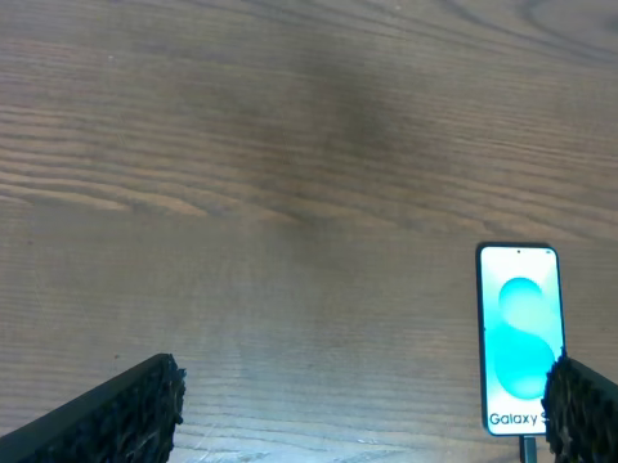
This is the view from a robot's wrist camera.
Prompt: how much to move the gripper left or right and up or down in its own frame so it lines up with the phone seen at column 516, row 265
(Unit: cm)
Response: 13.1 centimetres to the right, 11.6 centimetres down

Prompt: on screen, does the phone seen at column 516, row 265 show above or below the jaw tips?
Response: above

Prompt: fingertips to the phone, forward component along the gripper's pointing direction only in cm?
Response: about 24.6 centimetres

